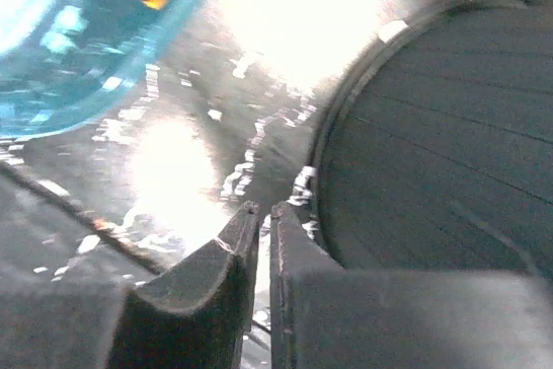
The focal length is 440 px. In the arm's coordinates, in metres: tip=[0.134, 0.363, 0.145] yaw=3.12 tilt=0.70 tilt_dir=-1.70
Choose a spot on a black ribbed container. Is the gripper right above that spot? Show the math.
Black ribbed container: pixel (516, 136)
Spot straight below the gripper: (252, 150)
Error right in the picture ≈ 0.074 m
Error up in the picture ≈ 0.028 m
Picture right, in the arm's axes = (cos(yaw), sin(yaw)) = (cos(3.12), sin(3.12)) = (-1.000, 0.022)
Picture up, in the arm's axes = (-sin(yaw), cos(yaw)) = (-0.022, -1.000)
Move = error right × picture right + error up × picture up = 0.074 × (-1.000, 0.022) + 0.028 × (-0.022, -1.000) = (-0.075, -0.026) m
New position = tip + move = (0.134, 0.363) + (-0.075, -0.026) = (0.059, 0.337) m
Distance to move = √((-0.075)² + (-0.026)²) = 0.079 m
Lined up (within 0.02 m)? 0.079 ≥ 0.02, so no
